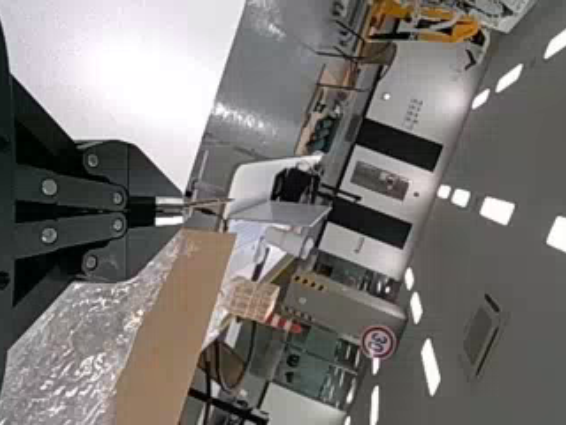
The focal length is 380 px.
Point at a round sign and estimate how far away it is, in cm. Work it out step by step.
Location: (379, 337)
Edge pixels: (361, 342), (395, 342)
Size in pixels = 395 - 361 = 34 px
True size ≈ 43.4 cm
Depth = focal length · true size / size in pixels = 380 · 43.4 / 34 = 485.1 cm
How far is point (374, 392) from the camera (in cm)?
887.2
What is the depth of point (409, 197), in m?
10.788
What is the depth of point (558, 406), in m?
2.571
